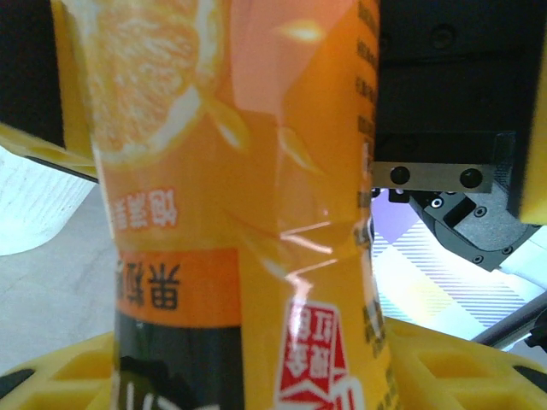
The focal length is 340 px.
* **the point at (432, 73) camera depth (mm):** 94
* **the point at (452, 168) camera distance (mm):** 106
* **the point at (171, 107) camera range (mm):** 59
* **3D dist the point at (403, 22) to the point at (432, 73) (mm):** 16
* **the point at (403, 22) depth (from camera) (mm):** 91
* **depth reading for the point at (416, 289) (mm):** 643
* **straight-line distance the point at (171, 107) to the point at (452, 168) (mm):** 89
